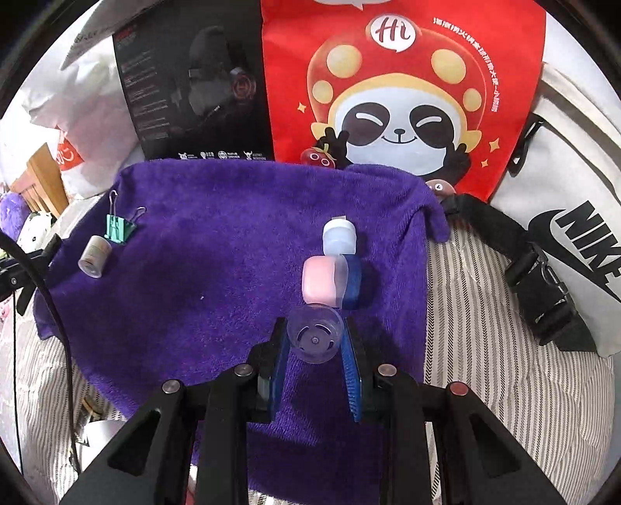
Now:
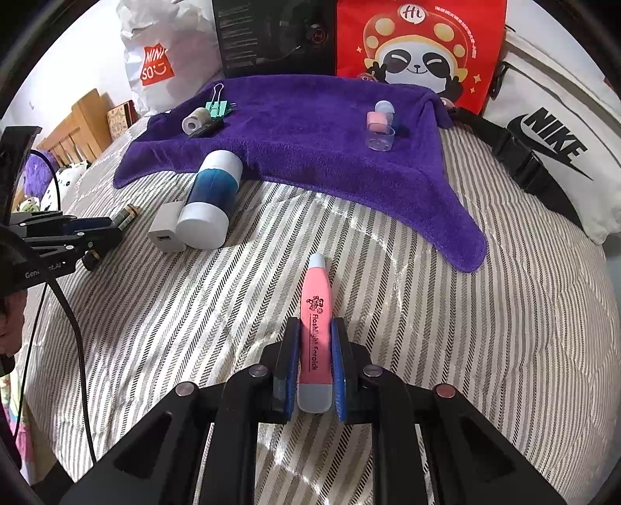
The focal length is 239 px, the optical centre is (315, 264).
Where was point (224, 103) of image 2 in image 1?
[121, 221]
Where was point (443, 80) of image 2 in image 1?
[442, 151]
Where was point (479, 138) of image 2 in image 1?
[487, 245]
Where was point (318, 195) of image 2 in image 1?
hidden
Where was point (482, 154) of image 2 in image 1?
[490, 286]
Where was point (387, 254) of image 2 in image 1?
out of view
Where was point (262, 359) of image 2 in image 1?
on the gripper
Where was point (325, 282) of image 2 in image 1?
out of view
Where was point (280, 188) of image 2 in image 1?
hidden
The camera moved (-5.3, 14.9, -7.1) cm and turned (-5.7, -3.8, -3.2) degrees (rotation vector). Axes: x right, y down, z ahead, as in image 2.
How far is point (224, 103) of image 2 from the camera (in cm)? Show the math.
Match in image 1: (121, 221)
Lens distortion: too large to triangulate
Depth by eye ≈ 25.5 cm
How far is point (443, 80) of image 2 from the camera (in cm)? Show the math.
Match in image 1: (442, 151)
Lens distortion: too large to triangulate
Depth by eye ≈ 22.2 cm
